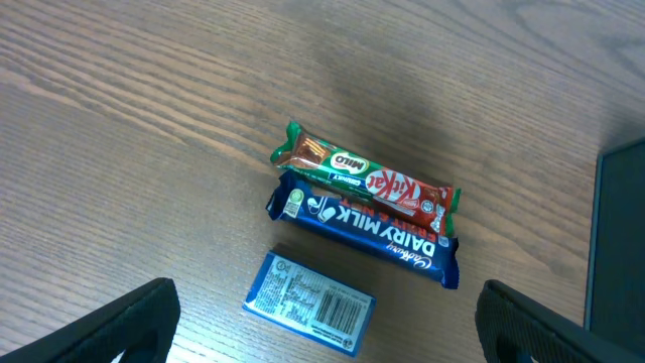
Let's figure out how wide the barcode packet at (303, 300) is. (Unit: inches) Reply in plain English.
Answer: From the image, the width of the barcode packet at (303, 300) is estimated at 1.4 inches.
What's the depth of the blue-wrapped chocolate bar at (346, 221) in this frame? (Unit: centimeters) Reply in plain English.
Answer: Relative to the camera, the blue-wrapped chocolate bar at (346, 221) sits at a depth of 22.5 centimeters.
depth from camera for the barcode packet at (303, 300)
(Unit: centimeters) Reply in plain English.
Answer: The z-distance from the camera to the barcode packet at (303, 300) is 20.2 centimeters.
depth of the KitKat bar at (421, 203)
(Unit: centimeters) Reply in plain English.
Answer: Relative to the camera, the KitKat bar at (421, 203) sits at a depth of 23.3 centimeters.
